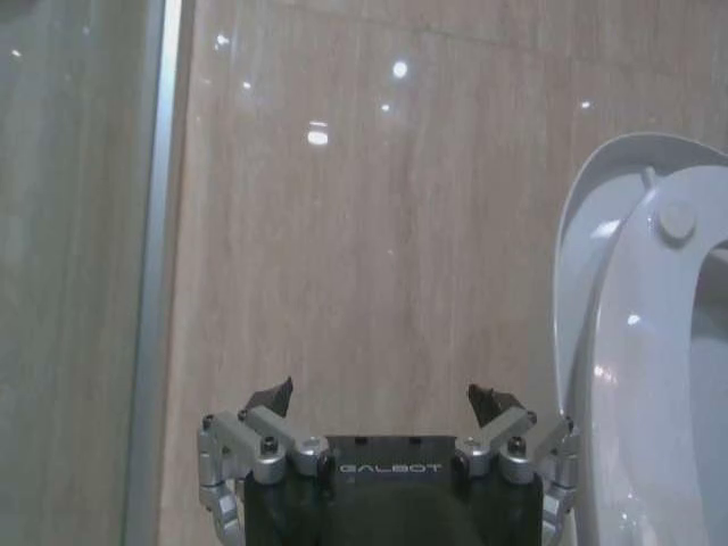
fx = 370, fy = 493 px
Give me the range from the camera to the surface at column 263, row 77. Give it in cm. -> 58 centimeters.
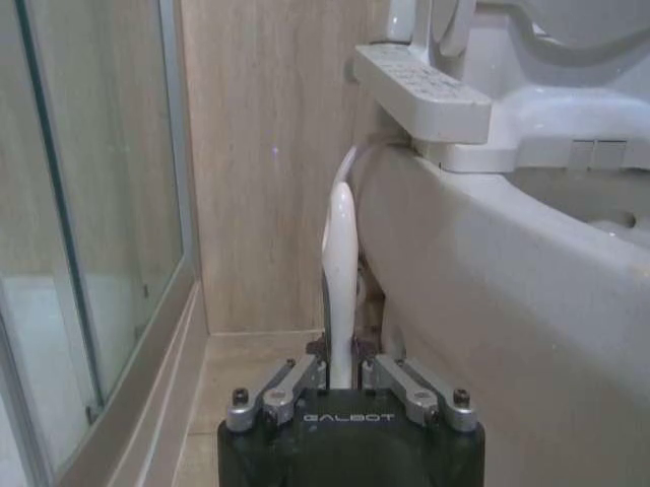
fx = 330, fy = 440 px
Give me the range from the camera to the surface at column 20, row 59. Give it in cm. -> 30 centimeters.
